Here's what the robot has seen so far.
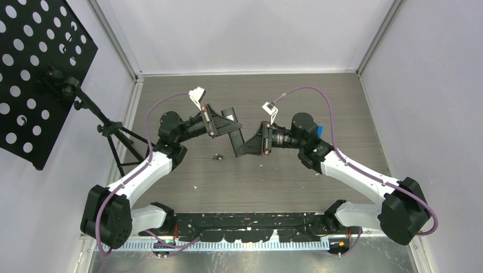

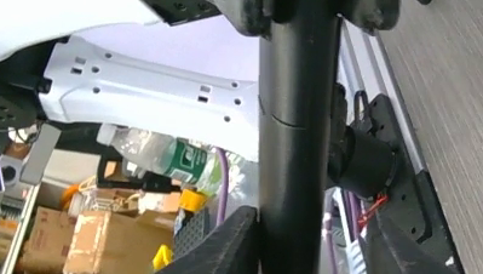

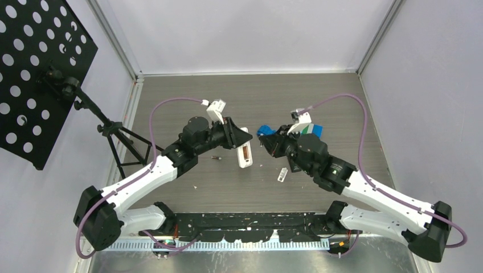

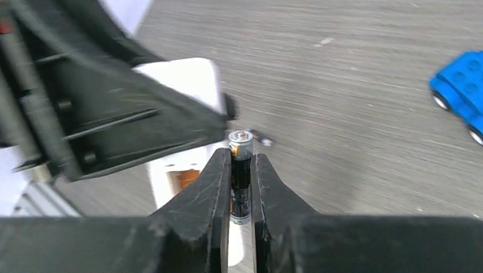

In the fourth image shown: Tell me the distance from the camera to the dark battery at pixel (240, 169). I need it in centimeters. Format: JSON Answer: {"value_cm": 13.5}
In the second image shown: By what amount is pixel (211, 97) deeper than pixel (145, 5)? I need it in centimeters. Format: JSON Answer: {"value_cm": 14.8}
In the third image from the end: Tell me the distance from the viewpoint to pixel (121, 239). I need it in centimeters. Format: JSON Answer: {"value_cm": 320.5}
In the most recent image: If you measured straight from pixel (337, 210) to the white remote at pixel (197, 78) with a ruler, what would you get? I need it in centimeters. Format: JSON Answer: {"value_cm": 25.1}
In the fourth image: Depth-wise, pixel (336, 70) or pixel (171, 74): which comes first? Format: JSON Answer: {"value": "pixel (171, 74)"}
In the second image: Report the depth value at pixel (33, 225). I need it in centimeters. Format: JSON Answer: {"value_cm": 401.2}
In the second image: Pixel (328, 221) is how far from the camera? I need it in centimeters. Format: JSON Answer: {"value_cm": 59.6}
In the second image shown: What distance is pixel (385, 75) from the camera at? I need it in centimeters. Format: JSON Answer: {"value_cm": 61.2}
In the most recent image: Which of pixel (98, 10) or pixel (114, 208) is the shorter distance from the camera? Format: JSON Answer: {"value": "pixel (98, 10)"}
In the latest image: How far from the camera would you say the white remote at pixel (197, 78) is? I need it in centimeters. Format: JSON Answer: {"value_cm": 18.1}
